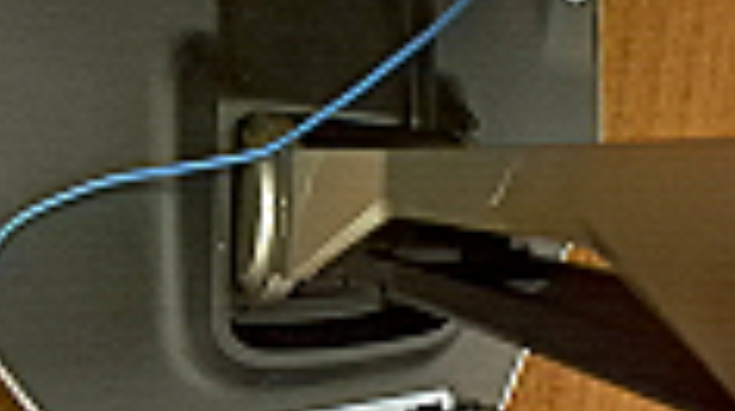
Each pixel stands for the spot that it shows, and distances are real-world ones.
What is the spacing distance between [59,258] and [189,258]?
76 mm

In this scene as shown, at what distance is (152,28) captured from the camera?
0.398m

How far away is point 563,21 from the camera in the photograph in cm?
59.1

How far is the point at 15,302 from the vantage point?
1.149 feet

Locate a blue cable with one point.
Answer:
(115, 183)

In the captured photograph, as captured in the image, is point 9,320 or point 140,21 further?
point 140,21

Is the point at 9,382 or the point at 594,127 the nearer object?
the point at 9,382

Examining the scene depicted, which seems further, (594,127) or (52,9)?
(594,127)

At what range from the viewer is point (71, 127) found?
0.371 meters

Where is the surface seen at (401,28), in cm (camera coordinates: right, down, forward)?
(3.2, -16.3, 52.3)

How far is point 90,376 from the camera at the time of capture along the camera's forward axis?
36.7cm

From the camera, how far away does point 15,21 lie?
0.367 m

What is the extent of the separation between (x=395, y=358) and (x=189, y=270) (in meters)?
0.181

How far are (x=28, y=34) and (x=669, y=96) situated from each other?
114.9cm

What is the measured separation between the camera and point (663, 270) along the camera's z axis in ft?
0.456

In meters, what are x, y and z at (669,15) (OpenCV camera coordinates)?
(0.614, -0.386, 1.122)

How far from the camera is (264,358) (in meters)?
0.384

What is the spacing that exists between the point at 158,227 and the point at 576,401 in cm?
88.6
